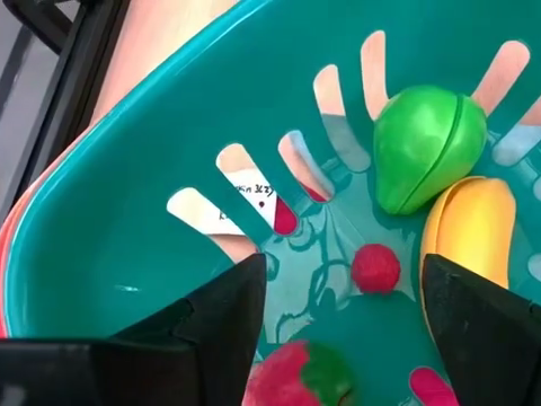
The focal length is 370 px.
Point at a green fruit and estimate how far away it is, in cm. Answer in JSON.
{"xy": [427, 134], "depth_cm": 15.7}
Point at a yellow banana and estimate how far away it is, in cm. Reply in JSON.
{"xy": [471, 244], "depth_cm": 14.8}
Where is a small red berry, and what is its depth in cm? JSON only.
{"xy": [374, 268], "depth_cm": 17.4}
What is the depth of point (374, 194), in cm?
19.4
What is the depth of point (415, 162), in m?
0.164
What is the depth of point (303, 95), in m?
0.158
